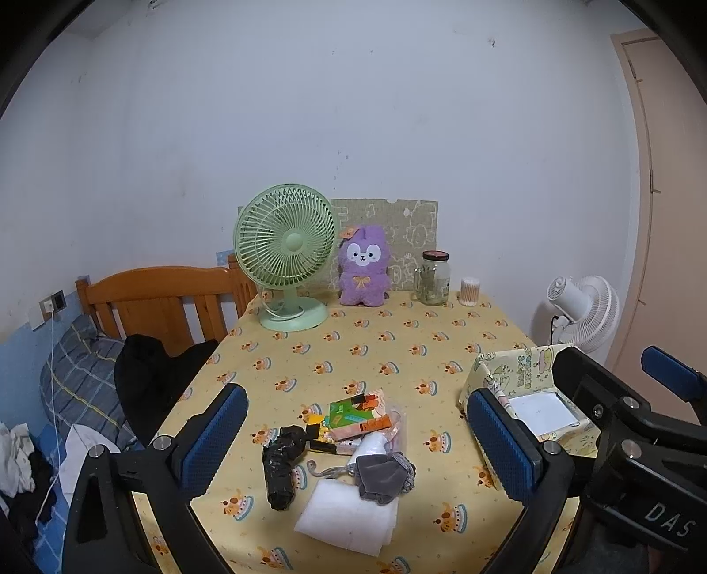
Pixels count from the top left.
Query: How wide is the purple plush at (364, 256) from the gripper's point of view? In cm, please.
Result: 12.4
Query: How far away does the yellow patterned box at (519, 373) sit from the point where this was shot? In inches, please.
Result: 13.4
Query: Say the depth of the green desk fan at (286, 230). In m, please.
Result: 0.493
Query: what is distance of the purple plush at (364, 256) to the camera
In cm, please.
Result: 71.3
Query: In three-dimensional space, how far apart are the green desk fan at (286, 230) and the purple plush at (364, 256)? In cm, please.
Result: 27.0
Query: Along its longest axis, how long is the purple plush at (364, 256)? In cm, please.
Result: 22.2
